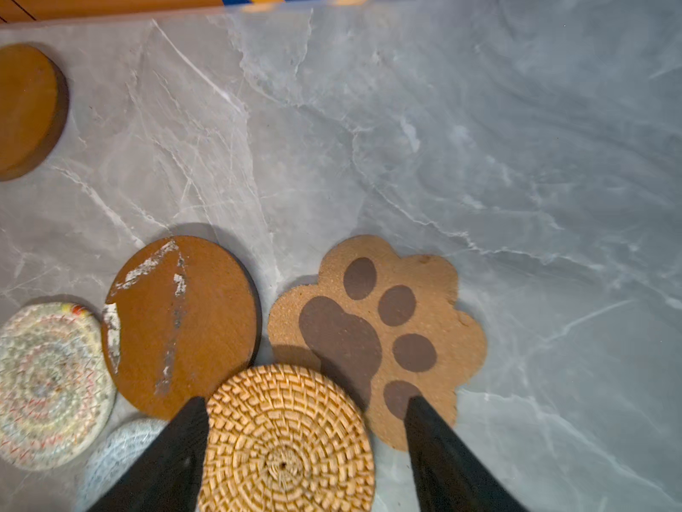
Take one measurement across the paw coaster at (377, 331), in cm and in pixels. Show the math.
True size ~ 9.2 cm
Edge pixels: (348, 384), (445, 258)
Size in pixels = sqrt((445 - 348)**2 + (384 - 258)**2) = 159 px
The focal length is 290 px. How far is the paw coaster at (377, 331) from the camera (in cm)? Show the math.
Depth = focal length * true size / size in pixels = 290 * 9.2 / 159 = 16.8 cm
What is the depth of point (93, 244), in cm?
21.6
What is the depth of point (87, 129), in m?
0.233
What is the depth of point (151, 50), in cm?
23.6
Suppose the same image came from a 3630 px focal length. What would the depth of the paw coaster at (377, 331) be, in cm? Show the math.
Depth = focal length * true size / size in pixels = 3630 * 9.2 / 159 = 210.0 cm
